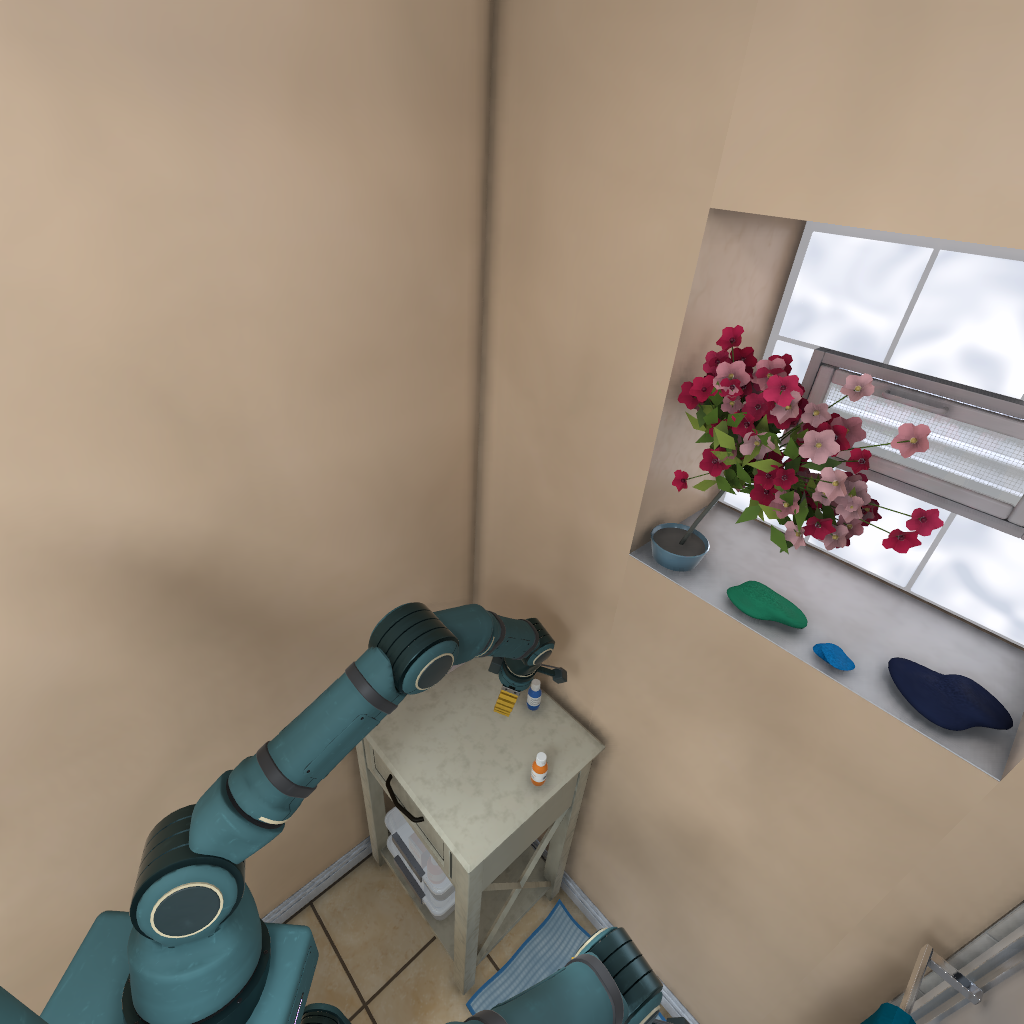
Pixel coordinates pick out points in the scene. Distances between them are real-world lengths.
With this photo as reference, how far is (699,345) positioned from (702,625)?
0.46 metres

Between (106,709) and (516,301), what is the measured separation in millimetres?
985

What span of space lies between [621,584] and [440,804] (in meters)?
0.57

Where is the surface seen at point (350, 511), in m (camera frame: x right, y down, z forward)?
(-0.315, -0.001, 1.069)

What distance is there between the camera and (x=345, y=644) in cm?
122.7

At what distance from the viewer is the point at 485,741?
1217 millimetres

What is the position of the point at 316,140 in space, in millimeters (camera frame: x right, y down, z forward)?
(-265, -504, 745)

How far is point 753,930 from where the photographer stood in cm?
109.6

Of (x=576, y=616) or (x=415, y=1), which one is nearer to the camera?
(x=415, y=1)

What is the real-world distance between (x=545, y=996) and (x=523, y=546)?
2.803ft

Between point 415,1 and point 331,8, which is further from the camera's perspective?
point 415,1

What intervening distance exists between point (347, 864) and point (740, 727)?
4.325ft

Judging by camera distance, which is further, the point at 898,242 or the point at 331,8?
the point at 898,242

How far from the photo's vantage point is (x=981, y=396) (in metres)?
0.78

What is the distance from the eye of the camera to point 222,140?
26.59 inches

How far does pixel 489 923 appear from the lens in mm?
1493

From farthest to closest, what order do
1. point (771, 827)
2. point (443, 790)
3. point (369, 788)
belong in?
point (369, 788), point (443, 790), point (771, 827)

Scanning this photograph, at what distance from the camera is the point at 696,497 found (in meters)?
1.10

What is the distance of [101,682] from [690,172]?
3.761 ft

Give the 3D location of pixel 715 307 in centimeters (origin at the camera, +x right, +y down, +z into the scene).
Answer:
(30.2, -30.3, 81.3)

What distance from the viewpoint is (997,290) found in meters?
0.75

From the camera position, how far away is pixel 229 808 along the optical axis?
632mm

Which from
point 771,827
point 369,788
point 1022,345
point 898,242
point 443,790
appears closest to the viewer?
point 1022,345
